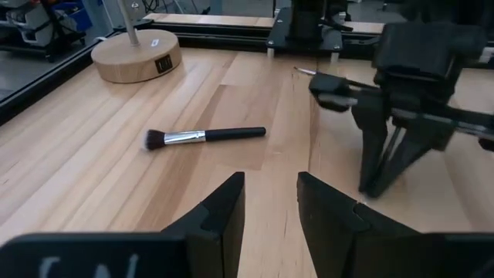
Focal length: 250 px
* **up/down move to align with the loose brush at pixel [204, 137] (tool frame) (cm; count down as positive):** 3.5
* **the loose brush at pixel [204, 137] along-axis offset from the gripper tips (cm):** 16.6
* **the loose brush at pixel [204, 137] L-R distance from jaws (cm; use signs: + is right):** -6.1
